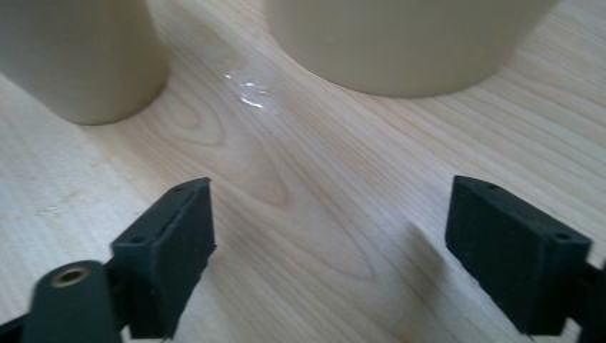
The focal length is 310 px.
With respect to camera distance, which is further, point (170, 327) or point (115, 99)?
point (115, 99)

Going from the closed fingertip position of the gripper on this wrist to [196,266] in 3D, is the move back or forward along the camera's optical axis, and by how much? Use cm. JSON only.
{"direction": "back", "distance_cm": 3.5}

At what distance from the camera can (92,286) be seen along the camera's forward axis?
5.5 cm

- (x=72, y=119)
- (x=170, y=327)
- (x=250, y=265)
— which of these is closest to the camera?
(x=170, y=327)

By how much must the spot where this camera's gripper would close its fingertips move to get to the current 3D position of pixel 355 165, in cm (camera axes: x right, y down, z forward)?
(1.2, -1.1, 0.9)

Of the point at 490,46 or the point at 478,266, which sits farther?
the point at 490,46

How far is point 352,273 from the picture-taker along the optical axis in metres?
0.10

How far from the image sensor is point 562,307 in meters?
0.06

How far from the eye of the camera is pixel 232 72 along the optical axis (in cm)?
14.3

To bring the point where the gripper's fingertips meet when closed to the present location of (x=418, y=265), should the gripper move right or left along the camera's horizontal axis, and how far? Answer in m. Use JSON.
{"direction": "right", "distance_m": 0.030}

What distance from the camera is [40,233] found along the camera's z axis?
107 mm

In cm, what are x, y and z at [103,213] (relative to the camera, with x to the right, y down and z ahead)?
(-7.1, 1.5, 11.1)

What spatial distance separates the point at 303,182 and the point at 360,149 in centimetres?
2.7

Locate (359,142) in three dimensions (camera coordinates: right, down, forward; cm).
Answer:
(2.4, -1.2, 12.7)

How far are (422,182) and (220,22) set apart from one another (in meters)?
0.13

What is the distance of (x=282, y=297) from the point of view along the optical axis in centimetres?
9.9

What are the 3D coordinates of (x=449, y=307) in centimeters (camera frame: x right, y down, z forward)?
(4.7, 4.3, 9.8)

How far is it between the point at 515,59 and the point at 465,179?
0.10 metres

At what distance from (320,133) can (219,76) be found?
5.5cm

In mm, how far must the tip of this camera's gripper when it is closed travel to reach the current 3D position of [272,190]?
20

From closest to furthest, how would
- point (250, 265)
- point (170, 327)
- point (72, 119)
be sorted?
1. point (170, 327)
2. point (250, 265)
3. point (72, 119)

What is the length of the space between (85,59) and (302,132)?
80 mm

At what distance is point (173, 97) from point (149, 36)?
25 millimetres

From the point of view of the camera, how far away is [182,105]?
134mm

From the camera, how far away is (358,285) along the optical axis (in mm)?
101

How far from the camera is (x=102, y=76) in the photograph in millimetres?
111
